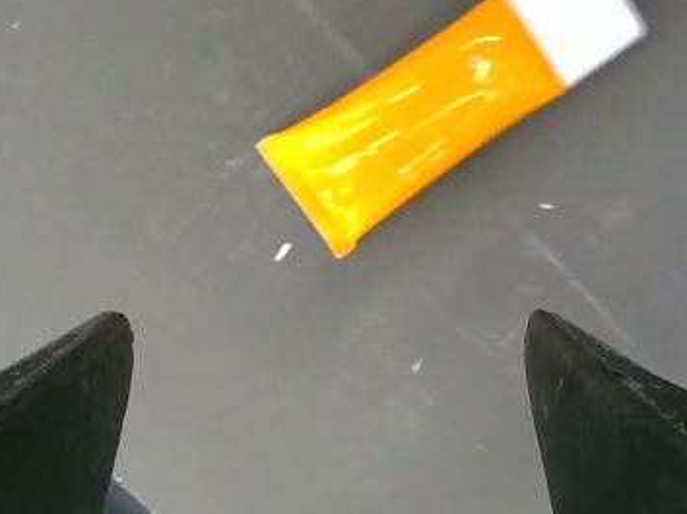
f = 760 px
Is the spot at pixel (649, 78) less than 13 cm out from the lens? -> nope
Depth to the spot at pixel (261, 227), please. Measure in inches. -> 10 in
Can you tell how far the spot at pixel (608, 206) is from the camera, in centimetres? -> 24 cm
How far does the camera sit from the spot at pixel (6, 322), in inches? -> 11 in
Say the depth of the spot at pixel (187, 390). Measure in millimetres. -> 286 mm
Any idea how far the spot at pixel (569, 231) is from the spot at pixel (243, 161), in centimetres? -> 11 cm
